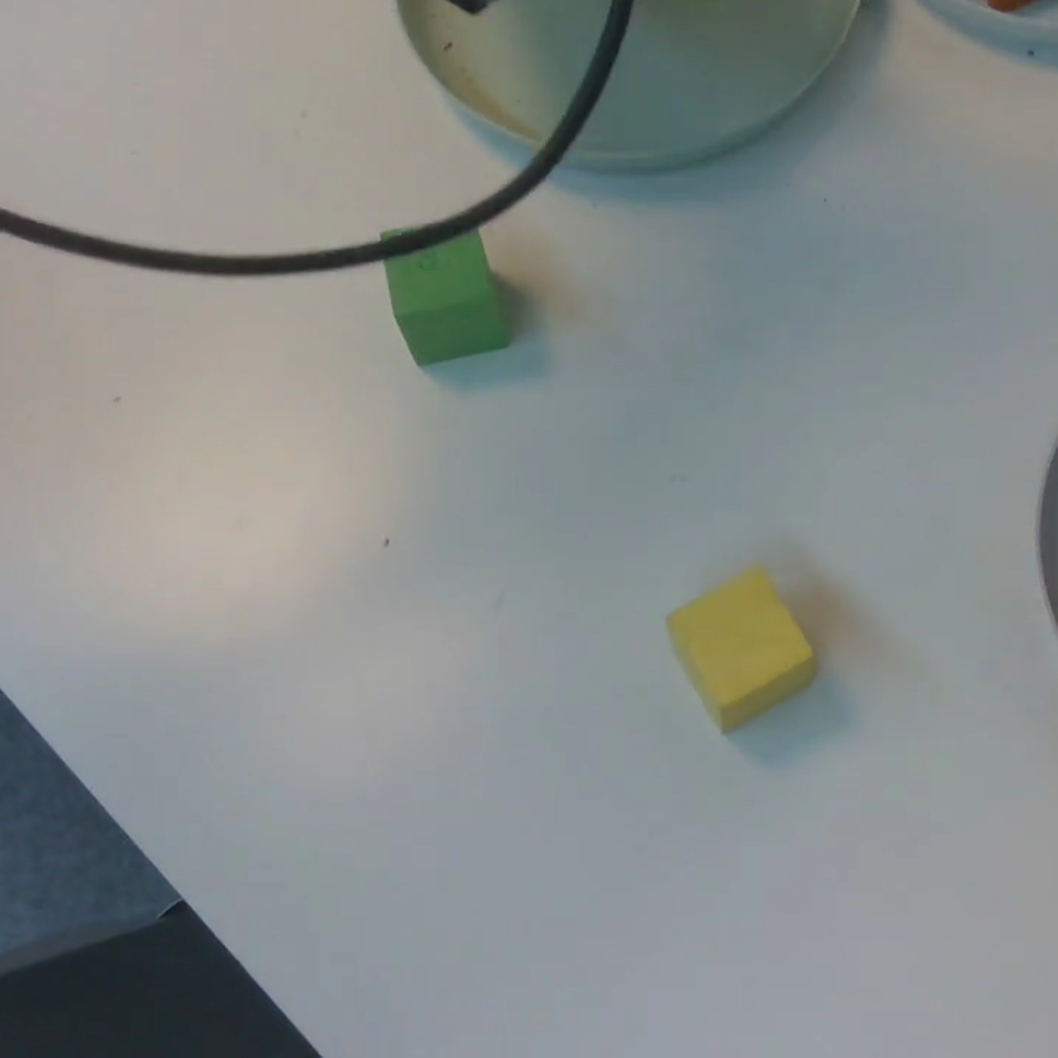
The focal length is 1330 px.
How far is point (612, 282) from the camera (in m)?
0.508
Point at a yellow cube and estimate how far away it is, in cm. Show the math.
Pixel: (744, 648)
Edge pixels: (691, 678), (792, 620)
Size in pixels = √((792 − 691)² + (678 − 620)²) = 116 px
Physical size ≈ 3.6 cm
Depth = focal length × physical size ÷ size in pixels = 1330 × 3.6 ÷ 116 = 41.3 cm
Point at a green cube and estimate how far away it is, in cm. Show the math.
Pixel: (450, 313)
Edge pixels: (429, 248), (462, 356)
Size in pixels = √((462 − 429)² + (356 − 248)²) = 113 px
Physical size ≈ 4.1 cm
Depth = focal length × physical size ÷ size in pixels = 1330 × 4.1 ÷ 113 = 48.3 cm
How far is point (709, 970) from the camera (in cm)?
41.5
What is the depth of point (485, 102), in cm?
53.2
